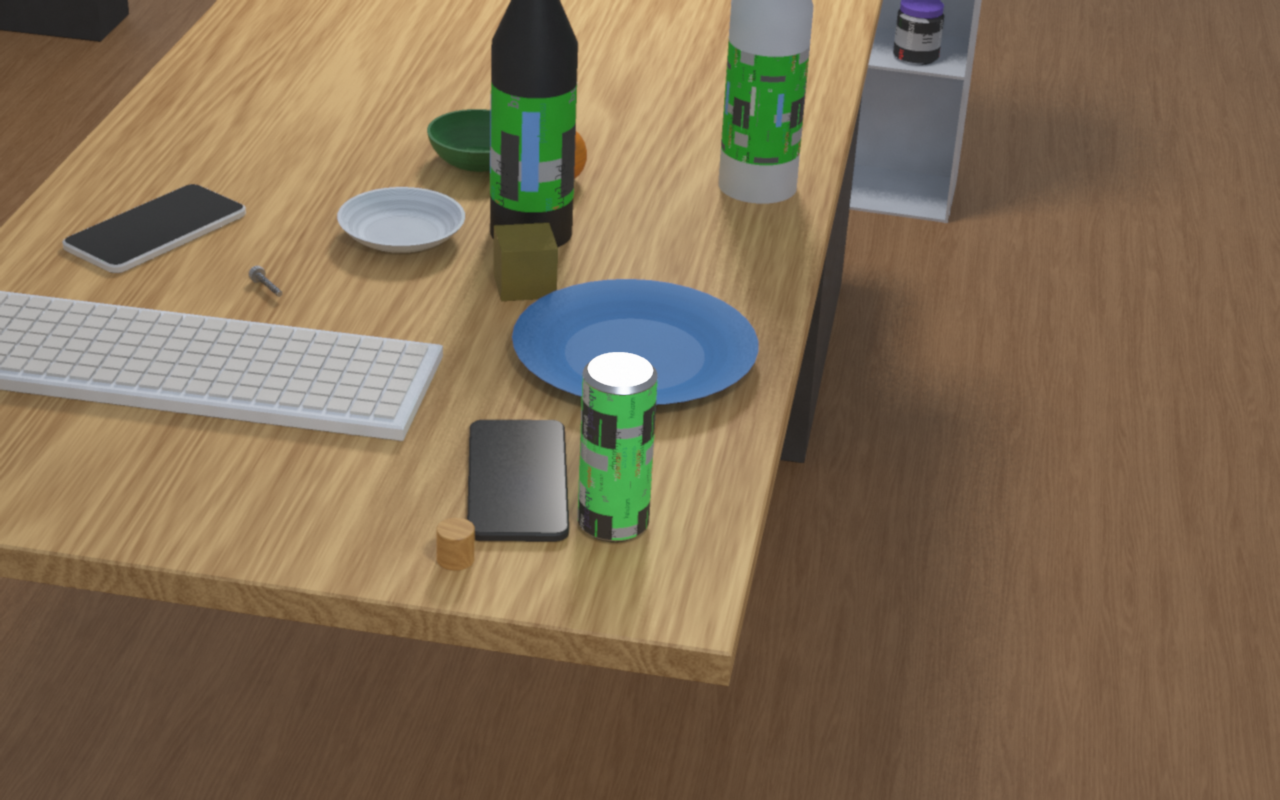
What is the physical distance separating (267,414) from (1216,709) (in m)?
1.40

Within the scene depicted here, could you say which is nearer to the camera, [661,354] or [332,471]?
[332,471]

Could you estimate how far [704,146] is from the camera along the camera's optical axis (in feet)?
6.96

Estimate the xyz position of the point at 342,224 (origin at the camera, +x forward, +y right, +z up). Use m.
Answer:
(1.899, -0.266, 0.157)

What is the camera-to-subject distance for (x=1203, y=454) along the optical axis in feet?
10.04

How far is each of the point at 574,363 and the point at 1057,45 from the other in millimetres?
2830

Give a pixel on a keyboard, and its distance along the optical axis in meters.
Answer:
(213, 366), 1.695 meters

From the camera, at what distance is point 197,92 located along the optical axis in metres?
2.18

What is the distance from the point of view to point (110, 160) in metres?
2.04

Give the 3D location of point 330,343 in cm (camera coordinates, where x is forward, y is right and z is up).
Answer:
(173.4, -25.3, 4.6)

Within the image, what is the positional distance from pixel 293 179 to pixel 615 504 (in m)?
0.65

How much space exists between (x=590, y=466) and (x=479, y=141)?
662mm

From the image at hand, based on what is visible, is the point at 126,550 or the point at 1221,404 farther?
the point at 1221,404

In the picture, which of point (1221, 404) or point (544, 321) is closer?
point (544, 321)

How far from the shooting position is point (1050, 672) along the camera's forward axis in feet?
8.61

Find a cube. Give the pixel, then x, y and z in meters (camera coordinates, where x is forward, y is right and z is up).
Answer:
(525, 261), at (1.822, -0.098, 0.119)

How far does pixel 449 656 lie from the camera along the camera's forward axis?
2597 millimetres

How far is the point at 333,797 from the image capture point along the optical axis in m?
2.38

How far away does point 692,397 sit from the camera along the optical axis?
1.69 m
